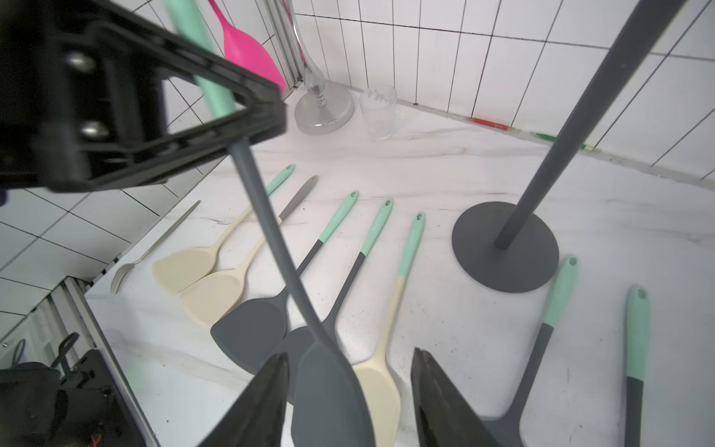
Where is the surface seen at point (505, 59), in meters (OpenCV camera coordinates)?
(0.272, -0.263, 0.429)

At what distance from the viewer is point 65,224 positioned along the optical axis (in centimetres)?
49.2

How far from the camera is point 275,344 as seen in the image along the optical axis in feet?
1.157

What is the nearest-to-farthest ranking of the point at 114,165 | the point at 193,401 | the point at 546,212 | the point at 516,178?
1. the point at 114,165
2. the point at 193,401
3. the point at 546,212
4. the point at 516,178

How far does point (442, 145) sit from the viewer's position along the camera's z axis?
49.2cm

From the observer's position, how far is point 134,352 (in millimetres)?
417

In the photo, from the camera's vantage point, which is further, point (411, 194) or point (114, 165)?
point (411, 194)

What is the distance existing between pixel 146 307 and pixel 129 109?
486 mm

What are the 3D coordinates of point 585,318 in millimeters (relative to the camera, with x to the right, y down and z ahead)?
(298, 111, 310)

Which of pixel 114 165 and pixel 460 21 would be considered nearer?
pixel 114 165

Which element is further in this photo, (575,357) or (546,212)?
(546,212)

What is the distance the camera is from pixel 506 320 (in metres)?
0.327

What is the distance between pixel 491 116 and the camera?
0.509 m

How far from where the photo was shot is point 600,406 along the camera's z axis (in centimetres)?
27.0

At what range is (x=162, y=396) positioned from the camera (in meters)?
0.372

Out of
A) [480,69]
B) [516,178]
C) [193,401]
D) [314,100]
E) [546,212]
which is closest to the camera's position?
[193,401]

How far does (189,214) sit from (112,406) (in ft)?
1.067

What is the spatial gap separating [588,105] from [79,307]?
79.3cm

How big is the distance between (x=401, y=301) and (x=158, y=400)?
386 mm

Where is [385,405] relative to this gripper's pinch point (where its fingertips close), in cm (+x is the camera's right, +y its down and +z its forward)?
(4.6, 16.0, 21.4)

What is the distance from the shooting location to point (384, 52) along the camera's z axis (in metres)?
0.556

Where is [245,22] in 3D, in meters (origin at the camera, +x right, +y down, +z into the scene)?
(-0.247, -0.457, 0.610)

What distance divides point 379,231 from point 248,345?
253 mm

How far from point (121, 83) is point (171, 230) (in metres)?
0.524

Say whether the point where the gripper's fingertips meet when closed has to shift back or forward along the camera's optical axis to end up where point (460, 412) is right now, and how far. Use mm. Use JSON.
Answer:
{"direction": "back", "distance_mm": 31}

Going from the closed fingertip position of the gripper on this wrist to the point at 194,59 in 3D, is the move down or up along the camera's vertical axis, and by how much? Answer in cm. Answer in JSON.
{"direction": "up", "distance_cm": 11.4}

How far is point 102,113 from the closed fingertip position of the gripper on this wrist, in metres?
0.132
